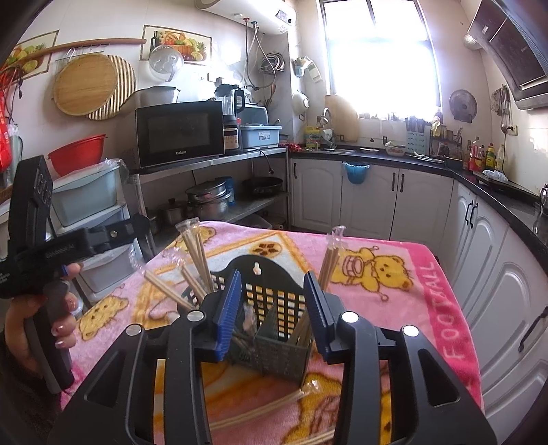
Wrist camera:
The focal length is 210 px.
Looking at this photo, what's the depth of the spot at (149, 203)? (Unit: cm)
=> I'd estimate 108.9 cm.
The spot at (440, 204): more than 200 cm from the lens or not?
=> No
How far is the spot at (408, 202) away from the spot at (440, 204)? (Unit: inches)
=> Around 9.9 in, point to point.
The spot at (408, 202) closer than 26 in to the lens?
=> No
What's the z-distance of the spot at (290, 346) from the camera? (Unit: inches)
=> Close to 7.6 in.
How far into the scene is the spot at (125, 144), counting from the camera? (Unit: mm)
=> About 753 mm.
